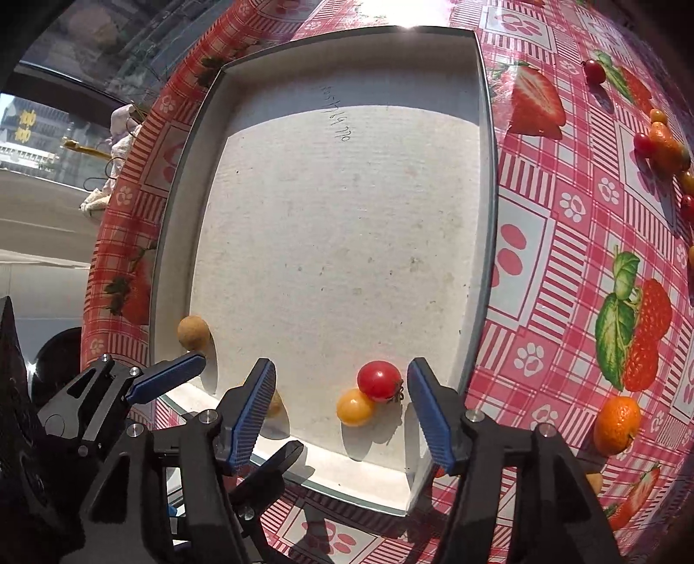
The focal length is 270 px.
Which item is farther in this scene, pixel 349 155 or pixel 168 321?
pixel 168 321

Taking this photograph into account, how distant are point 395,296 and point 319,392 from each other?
0.074 meters

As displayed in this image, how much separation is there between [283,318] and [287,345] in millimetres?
17

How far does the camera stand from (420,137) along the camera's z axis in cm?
13.5

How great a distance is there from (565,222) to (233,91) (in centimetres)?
27.3

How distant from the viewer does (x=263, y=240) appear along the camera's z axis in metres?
0.169

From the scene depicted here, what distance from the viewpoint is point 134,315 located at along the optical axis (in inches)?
8.33

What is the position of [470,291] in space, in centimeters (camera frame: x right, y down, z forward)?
(6.7, -0.2, 12.7)

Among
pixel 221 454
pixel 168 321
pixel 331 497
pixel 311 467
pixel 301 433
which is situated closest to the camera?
pixel 221 454

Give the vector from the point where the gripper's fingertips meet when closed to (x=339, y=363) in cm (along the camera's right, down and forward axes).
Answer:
(-0.2, 0.2, 2.2)

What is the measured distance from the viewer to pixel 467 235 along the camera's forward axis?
0.128 m

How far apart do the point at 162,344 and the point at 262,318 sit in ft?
0.313

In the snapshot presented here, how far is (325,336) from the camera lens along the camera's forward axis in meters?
0.154

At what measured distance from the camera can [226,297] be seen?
0.591 ft

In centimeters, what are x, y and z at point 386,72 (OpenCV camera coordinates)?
(3.3, -16.1, 13.9)

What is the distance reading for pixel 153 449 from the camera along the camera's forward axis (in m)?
0.060

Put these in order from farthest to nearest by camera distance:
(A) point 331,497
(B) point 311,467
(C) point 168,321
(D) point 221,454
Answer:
(C) point 168,321 → (B) point 311,467 → (A) point 331,497 → (D) point 221,454

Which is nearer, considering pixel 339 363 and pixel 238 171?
pixel 339 363

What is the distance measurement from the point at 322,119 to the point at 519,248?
151 mm

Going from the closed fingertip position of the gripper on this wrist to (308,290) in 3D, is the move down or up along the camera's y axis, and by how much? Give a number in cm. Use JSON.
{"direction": "up", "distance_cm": 4.0}

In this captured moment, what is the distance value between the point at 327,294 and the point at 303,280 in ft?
0.058

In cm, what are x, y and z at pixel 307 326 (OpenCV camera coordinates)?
(-2.0, 1.8, 15.8)

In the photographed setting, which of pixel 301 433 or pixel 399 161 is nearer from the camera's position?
pixel 399 161

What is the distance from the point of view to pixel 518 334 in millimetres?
120

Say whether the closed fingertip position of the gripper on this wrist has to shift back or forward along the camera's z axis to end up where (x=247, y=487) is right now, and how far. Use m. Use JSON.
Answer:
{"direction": "back", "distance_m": 0.040}

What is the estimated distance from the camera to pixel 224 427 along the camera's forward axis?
0.231 ft

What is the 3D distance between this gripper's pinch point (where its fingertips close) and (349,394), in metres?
0.017
